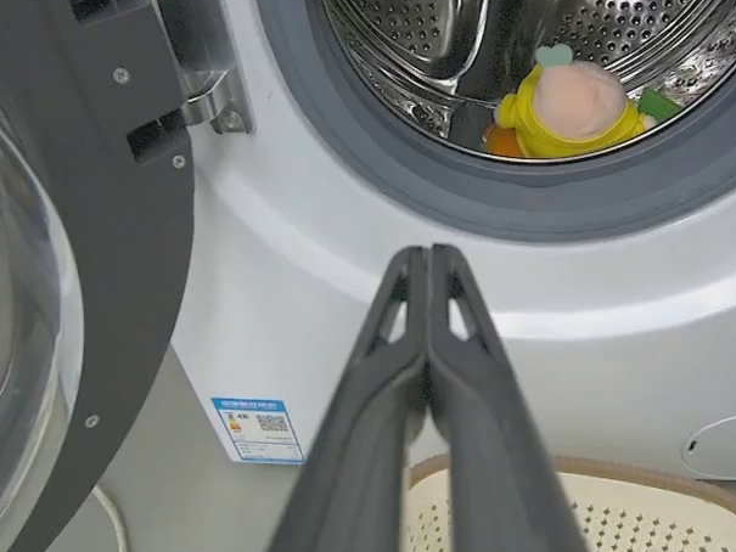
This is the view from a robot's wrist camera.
How far from the camera would you say pixel 638,141 is? Give it in cm. Tell me briefly. -> The camera is separated from pixel 638,141 by 42.9 centimetres.
Compute the depth of pixel 185,502 in camera coordinates. Give it in cm. Tell me briefly. -> The depth of pixel 185,502 is 66.4 centimetres.
Compute the depth of pixel 60,490 in camera coordinates. Give it in cm. Tell me briefly. -> In camera coordinates, pixel 60,490 has a depth of 36.2 centimetres.
Distance from camera: which is greater, pixel 717,366 or pixel 178,249? Tell me briefly. -> Between pixel 178,249 and pixel 717,366, the one that lies farther from the camera is pixel 717,366.
